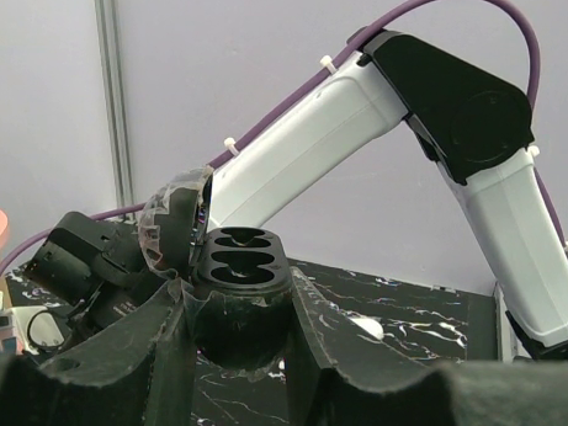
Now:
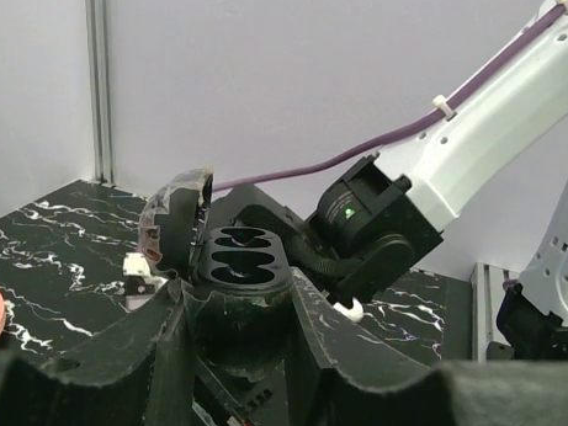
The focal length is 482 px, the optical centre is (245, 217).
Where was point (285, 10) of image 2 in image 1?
[287, 45]
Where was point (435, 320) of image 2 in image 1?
[458, 337]
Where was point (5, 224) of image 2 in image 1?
[34, 266]
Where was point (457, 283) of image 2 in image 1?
[480, 299]
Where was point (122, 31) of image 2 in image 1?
[136, 76]
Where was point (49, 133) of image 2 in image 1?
[72, 177]
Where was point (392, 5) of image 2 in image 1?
hidden
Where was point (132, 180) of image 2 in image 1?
hidden
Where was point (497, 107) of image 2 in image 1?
moved
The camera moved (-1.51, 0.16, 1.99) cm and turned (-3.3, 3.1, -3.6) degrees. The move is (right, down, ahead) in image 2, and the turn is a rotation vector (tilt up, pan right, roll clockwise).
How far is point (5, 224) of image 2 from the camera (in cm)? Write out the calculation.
Match in image 1: (34, 266)
Lens distortion: small
Corrected for the turn = (34, 266) rotated by (3.3, -3.1, 3.6) degrees = (1, 225)
Disparity in x = 1 - 5 = -4 px, too small to triangulate
Depth by eye ≈ 77.7 cm
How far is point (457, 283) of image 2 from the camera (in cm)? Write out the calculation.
Match in image 1: (480, 299)
Lens distortion: small
Corrected for the turn = (480, 299) rotated by (3.3, -3.1, 3.6) degrees = (442, 282)
Disparity in x = 442 - 457 = -15 px
Pixels from centre = 442 - 245 = 197 px
Depth = (focal length · move right - pixels from centre · move ahead) / disparity = (482 · (-1.51) - 197 · 1.99) / (-15) = (-727.82 - 392.03) / (-15) = -1119.85 / (-15) = 74.7 cm
